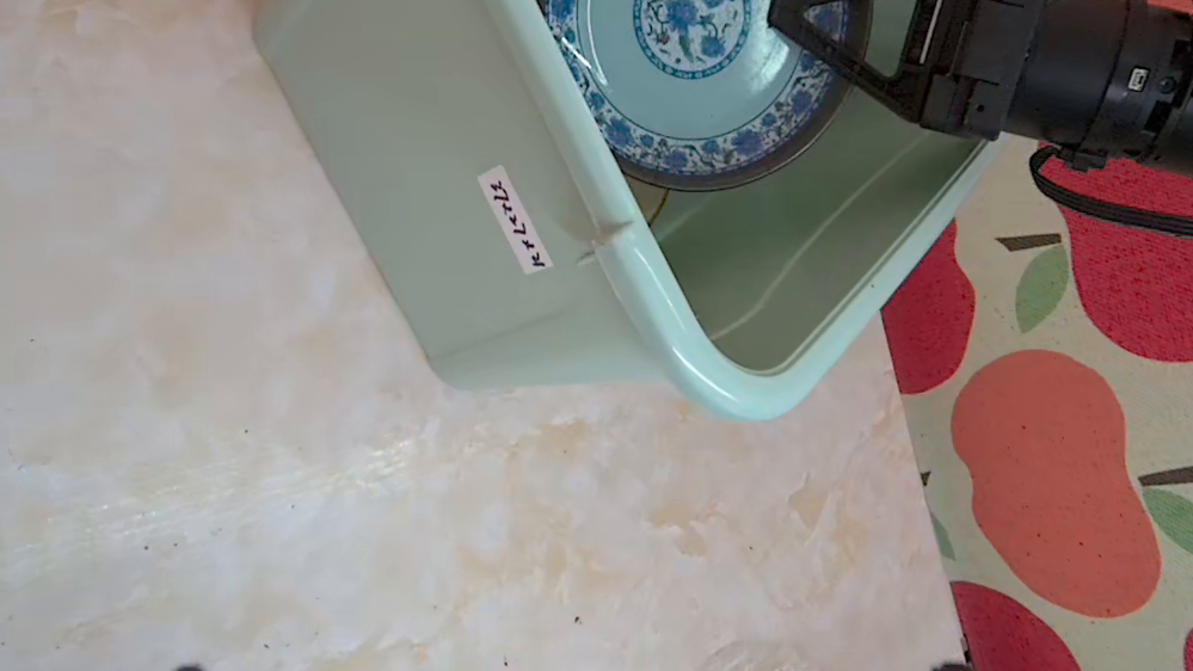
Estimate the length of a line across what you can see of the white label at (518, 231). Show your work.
Physical size ≈ 3.8 cm
Edges: (489, 171), (539, 272)
Apparent size = sqrt((539 - 489)^2 + (272 - 171)^2) = 113 px
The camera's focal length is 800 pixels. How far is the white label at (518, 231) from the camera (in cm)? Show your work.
Depth = focal length * physical size / apparent size = 800 * 3.8 / 113 = 26.9 cm
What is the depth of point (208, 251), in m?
0.34
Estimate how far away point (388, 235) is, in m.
0.36
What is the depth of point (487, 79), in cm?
25.6
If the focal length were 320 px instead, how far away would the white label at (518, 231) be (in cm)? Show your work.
Depth = focal length * physical size / apparent size = 320 * 3.8 / 113 = 10.8 cm
